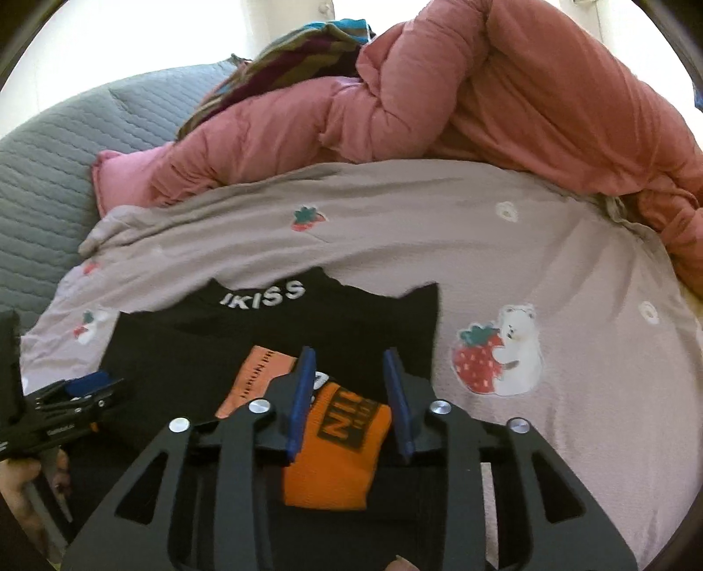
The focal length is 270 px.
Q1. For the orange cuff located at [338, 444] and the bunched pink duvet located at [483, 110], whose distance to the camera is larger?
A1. bunched pink duvet

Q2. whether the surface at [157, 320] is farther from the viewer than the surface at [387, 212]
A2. No.

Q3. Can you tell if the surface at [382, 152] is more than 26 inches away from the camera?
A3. No.

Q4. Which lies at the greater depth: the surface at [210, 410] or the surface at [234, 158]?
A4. surface at [234, 158]

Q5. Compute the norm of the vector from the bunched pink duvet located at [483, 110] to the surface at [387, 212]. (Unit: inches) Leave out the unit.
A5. 10.7

